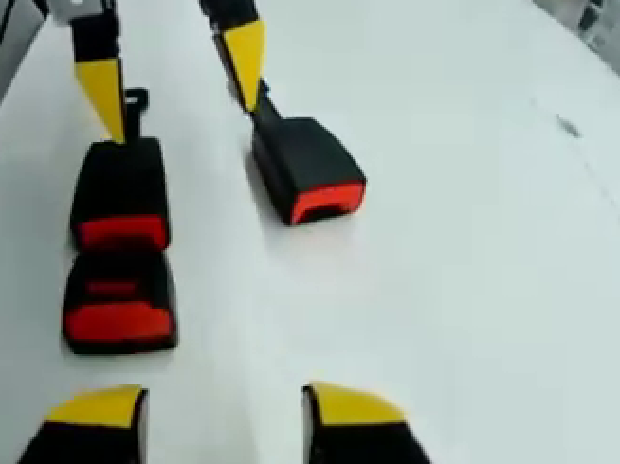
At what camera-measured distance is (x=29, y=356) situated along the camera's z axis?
0.152 metres

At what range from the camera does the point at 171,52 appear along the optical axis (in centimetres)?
32.8

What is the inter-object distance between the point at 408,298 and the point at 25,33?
1.484 feet

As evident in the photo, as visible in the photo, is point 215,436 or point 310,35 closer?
point 215,436

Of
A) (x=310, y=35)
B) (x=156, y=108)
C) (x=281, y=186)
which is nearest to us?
(x=281, y=186)

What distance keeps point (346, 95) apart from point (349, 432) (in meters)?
0.297

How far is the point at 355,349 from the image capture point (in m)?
0.199

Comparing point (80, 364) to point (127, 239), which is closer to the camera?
point (80, 364)

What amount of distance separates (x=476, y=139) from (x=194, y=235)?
10.58 inches

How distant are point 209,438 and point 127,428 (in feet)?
0.296

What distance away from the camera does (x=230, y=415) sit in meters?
0.165

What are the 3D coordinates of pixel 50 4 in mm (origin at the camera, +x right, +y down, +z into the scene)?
(-110, -103, 130)

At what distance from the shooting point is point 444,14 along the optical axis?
56.2 centimetres

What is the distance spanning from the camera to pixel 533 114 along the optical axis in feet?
1.372

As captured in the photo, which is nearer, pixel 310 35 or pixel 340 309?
pixel 340 309

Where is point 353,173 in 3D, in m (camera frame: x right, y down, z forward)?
(0.026, -0.033, 0.227)

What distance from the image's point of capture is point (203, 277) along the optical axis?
202 mm

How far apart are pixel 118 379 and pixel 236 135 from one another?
182 mm

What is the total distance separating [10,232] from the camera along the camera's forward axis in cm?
18.6

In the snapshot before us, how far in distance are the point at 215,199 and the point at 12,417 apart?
0.546ft

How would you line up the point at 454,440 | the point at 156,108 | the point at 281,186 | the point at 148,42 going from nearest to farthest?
the point at 454,440, the point at 281,186, the point at 156,108, the point at 148,42

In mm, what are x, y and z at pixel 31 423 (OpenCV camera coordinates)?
(-119, 91, 134)

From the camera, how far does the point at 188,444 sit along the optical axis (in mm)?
152
